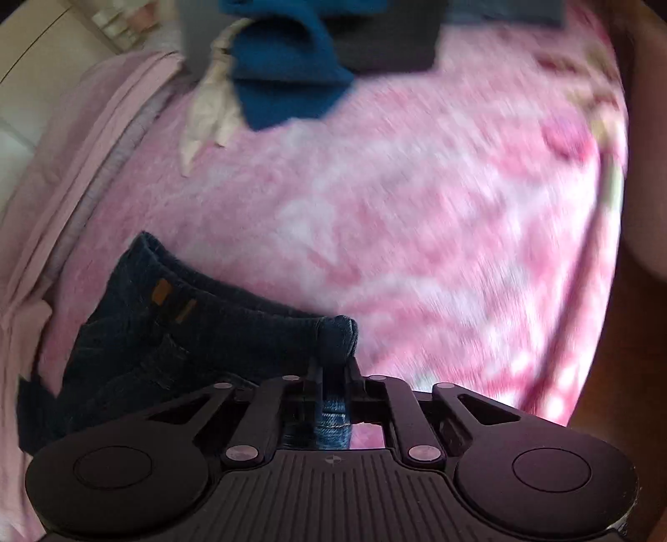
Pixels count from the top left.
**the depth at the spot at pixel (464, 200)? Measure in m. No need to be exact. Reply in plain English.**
In this image, the depth of the spot at pixel (464, 200) is roughly 0.18 meters.

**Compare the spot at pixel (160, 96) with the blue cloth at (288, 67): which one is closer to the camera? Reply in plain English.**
Of the blue cloth at (288, 67) and the spot at pixel (160, 96), the one nearer the lens is the blue cloth at (288, 67).

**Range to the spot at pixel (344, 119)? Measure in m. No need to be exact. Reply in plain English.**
Looking through the camera, the spot at pixel (344, 119) is about 0.27 meters away.

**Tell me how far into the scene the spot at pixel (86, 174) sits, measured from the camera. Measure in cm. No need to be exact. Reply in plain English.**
Along the camera's viewing axis, the spot at pixel (86, 174) is 53 centimeters out.

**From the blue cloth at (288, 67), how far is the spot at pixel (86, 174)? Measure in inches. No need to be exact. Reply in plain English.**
The estimated distance from the spot at pixel (86, 174) to the blue cloth at (288, 67) is 24 inches.

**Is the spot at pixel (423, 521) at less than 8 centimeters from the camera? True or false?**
true

